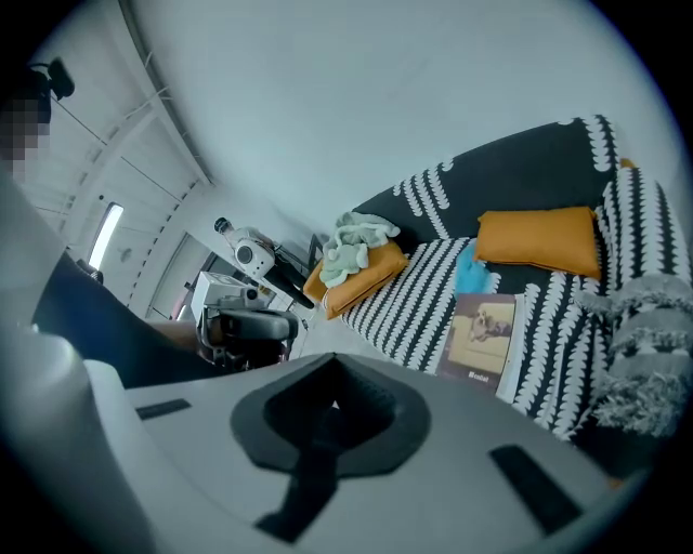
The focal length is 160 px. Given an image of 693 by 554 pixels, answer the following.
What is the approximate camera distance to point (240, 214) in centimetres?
261.9

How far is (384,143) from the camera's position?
0.543 metres

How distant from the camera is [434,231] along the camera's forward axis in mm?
664

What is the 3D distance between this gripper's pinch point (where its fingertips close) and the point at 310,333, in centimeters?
206.0

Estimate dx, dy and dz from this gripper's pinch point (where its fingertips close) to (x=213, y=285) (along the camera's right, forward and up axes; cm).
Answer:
(-16.7, 9.1, 4.6)

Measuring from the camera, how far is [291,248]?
2.999 meters

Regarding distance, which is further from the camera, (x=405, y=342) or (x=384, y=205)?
(x=384, y=205)

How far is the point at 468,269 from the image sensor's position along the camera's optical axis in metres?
0.460

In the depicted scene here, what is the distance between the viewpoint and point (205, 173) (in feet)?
6.644

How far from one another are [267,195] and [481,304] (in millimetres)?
2067

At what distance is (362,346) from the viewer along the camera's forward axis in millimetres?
1210

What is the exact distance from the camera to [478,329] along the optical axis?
0.333 metres

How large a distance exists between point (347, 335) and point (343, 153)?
1.352m

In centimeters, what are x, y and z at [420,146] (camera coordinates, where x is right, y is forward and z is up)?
(30.2, 46.9, 49.2)

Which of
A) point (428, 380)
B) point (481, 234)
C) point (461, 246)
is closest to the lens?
point (428, 380)

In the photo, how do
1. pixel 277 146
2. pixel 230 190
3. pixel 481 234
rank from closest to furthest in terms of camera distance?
1. pixel 481 234
2. pixel 277 146
3. pixel 230 190

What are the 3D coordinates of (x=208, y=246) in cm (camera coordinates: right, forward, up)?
(-237.5, 250.4, 61.8)

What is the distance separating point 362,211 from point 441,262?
567 millimetres

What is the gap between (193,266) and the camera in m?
2.590

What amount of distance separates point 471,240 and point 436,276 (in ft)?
0.680

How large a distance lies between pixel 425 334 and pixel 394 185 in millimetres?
668

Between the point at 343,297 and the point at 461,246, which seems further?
the point at 343,297

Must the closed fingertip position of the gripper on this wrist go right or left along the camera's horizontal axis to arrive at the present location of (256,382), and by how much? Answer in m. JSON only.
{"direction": "left", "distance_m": 0.031}

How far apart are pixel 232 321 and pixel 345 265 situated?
661 millimetres

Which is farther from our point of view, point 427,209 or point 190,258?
point 190,258

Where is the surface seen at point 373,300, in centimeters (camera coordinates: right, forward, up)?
(17.2, 81.0, -10.3)

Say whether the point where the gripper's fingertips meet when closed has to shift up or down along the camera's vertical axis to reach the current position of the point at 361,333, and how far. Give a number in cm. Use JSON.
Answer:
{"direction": "down", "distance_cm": 21.8}
